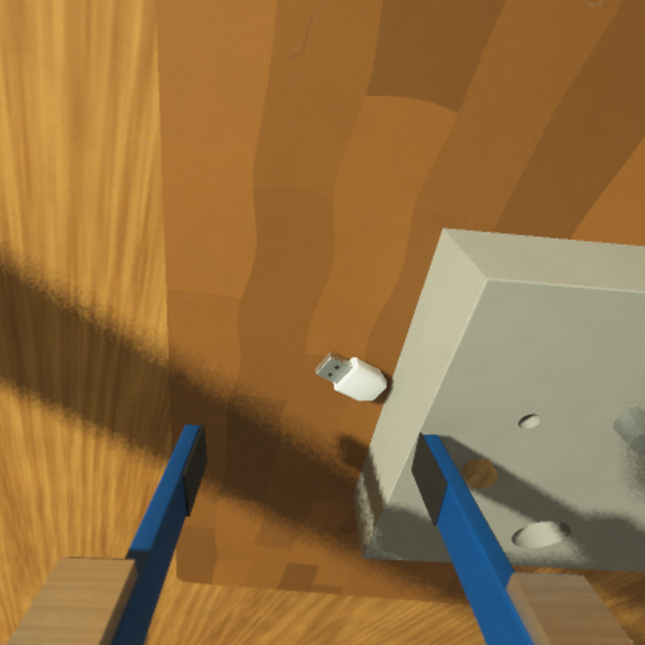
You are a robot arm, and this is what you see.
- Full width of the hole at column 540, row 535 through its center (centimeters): 2.9
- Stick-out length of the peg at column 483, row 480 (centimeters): 0.6
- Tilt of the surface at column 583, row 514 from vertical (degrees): 90
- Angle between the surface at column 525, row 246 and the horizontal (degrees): 90
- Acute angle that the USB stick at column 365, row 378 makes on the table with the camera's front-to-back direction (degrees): 51
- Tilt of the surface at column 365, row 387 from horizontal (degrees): 3
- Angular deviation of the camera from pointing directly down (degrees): 34
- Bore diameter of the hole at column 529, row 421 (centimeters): 0.8
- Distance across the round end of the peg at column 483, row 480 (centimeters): 1.2
